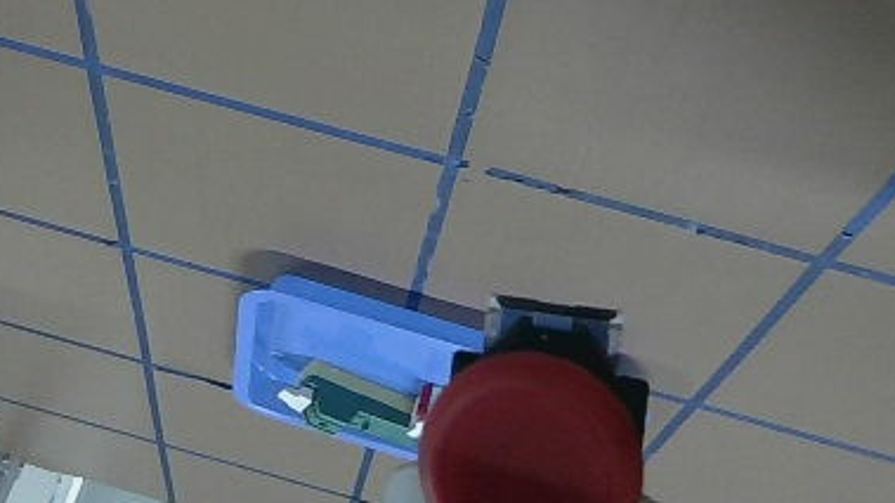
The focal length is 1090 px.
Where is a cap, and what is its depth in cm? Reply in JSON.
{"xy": [530, 454], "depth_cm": 19.8}
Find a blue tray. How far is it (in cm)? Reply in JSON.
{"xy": [298, 322], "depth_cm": 92.4}
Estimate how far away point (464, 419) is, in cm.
20.2
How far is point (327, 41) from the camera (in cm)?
62.6
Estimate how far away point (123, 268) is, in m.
0.928
